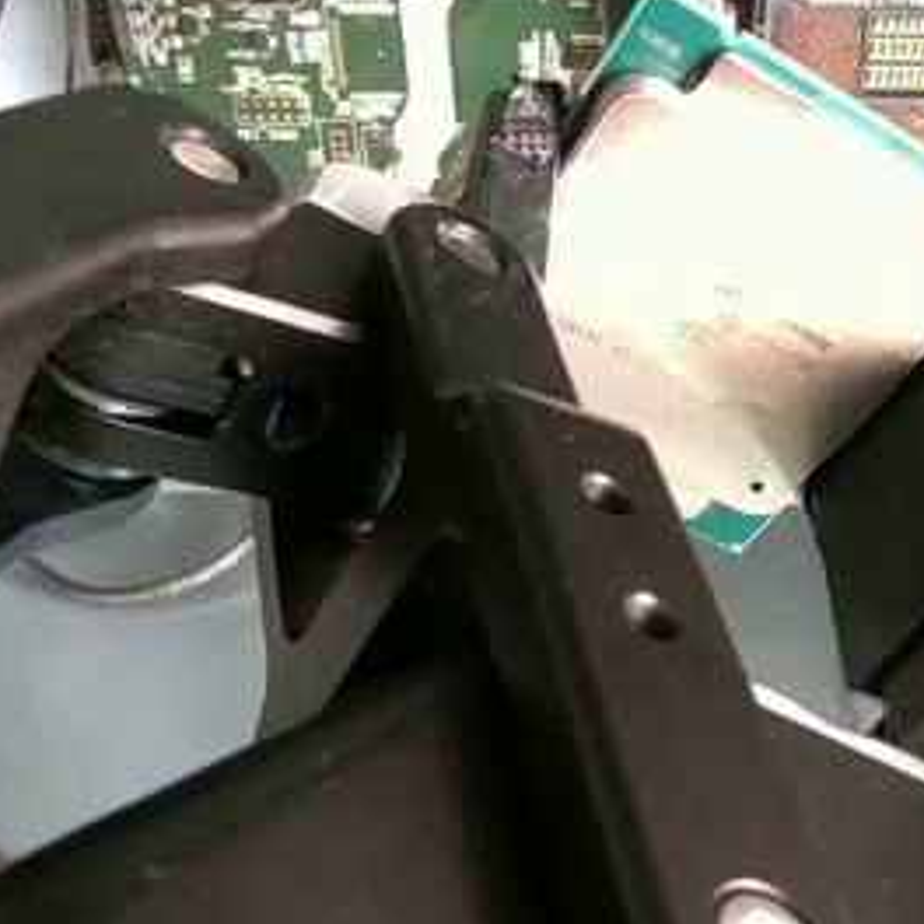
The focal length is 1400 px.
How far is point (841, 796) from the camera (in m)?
0.089
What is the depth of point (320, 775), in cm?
7.1
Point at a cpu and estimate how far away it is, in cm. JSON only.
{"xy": [771, 250], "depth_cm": 14.7}
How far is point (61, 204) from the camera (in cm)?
9.2
